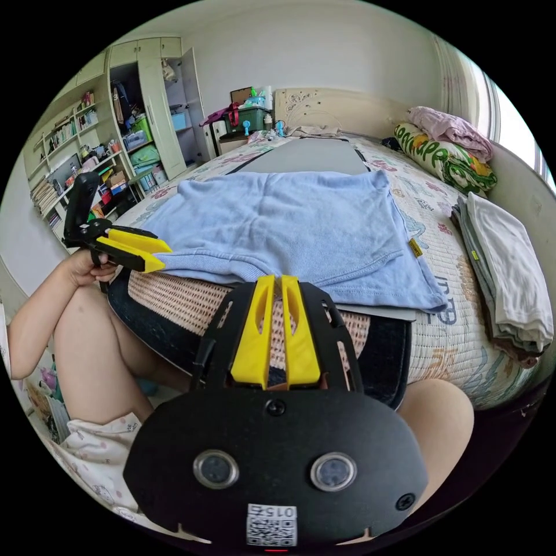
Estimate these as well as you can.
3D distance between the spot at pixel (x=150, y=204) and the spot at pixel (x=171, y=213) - 0.554 m.
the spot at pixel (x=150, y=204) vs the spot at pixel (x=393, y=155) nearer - The spot at pixel (x=150, y=204).
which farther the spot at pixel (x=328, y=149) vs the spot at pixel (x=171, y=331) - The spot at pixel (x=328, y=149).
